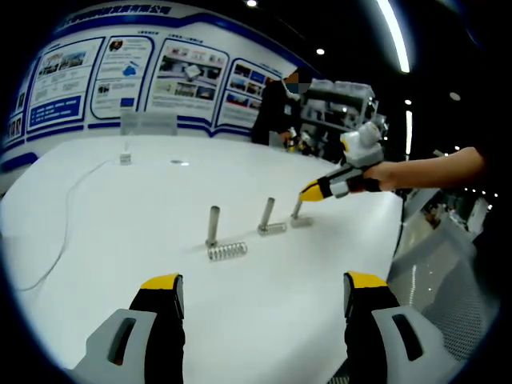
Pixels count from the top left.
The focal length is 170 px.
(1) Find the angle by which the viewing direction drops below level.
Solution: 22°
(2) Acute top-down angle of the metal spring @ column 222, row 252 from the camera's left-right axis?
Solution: 31°
